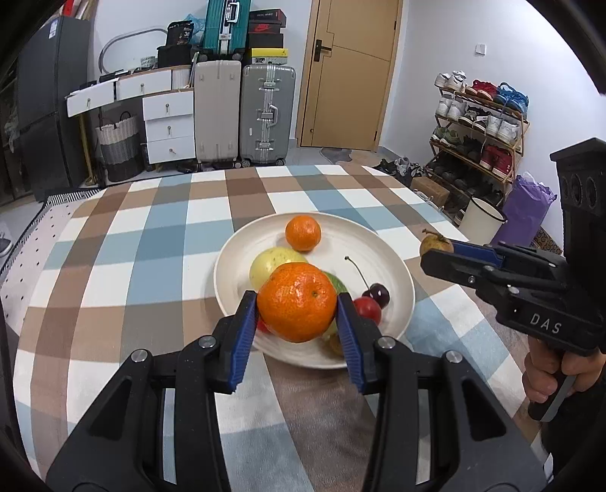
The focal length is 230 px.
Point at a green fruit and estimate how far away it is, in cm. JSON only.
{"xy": [268, 260], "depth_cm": 19.1}
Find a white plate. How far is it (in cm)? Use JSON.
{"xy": [344, 238], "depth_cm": 29.3}
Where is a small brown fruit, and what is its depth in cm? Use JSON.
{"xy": [434, 240], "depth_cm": 14.5}
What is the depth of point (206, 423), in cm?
4.3
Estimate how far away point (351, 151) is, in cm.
219.4
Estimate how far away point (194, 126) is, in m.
1.293
